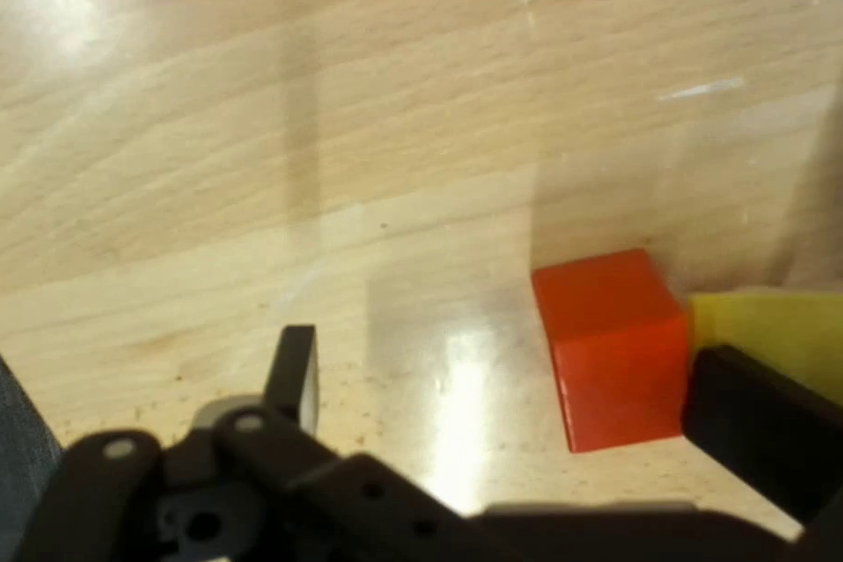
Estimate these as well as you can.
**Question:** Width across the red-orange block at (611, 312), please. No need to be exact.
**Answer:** 28 mm

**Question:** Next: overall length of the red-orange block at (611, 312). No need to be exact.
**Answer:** 44 mm

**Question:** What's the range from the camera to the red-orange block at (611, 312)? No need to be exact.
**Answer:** 147 mm

